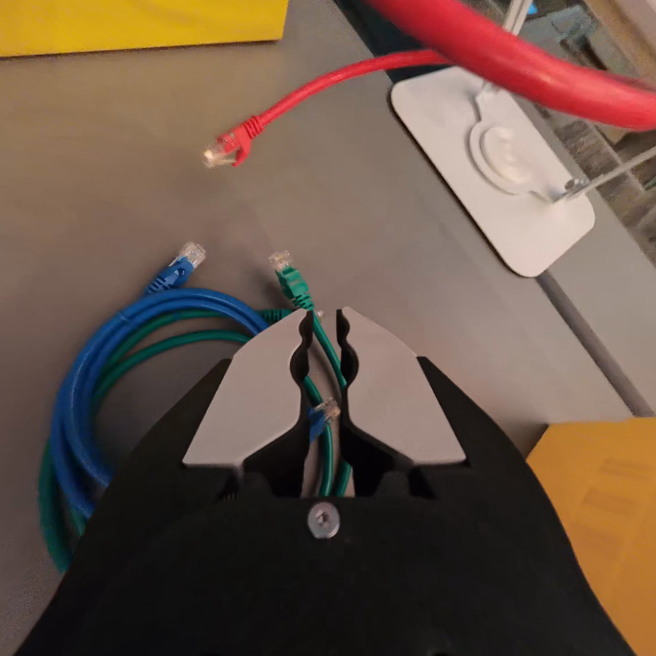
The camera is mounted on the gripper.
Estimate depth: the spot at (44,138). (in centimetres)
around 16.9cm
Looking at this photo, is the spot at (138,167) or the spot at (132,373) farther from where the picture was taken?
the spot at (138,167)
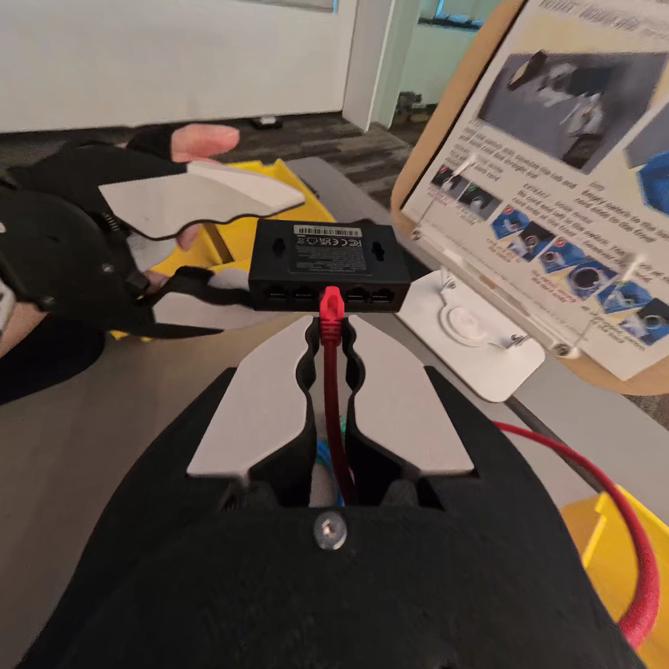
Estimate depth: the spot at (257,22). (in centimetres)
around 215.4cm
Looking at this photo, is the spot at (74,325) or the spot at (363,185) farther from where the picture was taken?
the spot at (363,185)
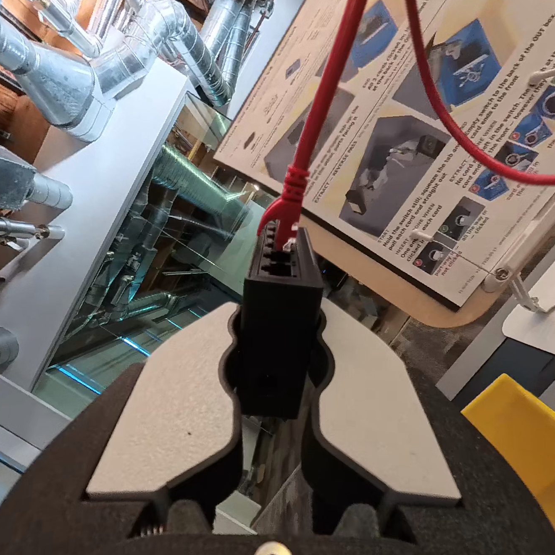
Estimate depth: the spot at (237,23). (in centimetres)
around 341.2cm
Looking at this photo, is the spot at (323,412) or the spot at (21,362) farther from where the picture was taken?
the spot at (21,362)
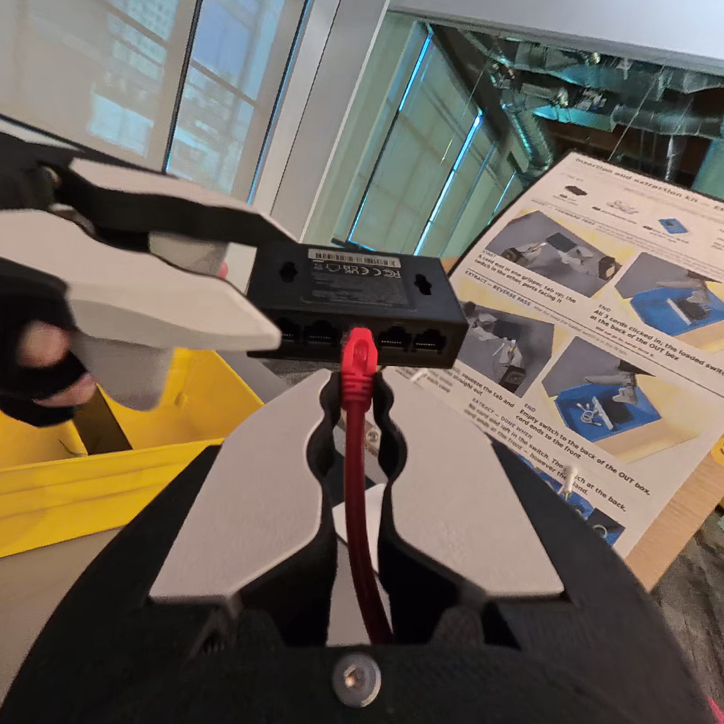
Estimate depth: the spot at (165,44). (in centimetres)
around 253.6cm
Looking at this photo, is the spot at (442,440) or the spot at (255,89) farther from where the picture was taken?
the spot at (255,89)
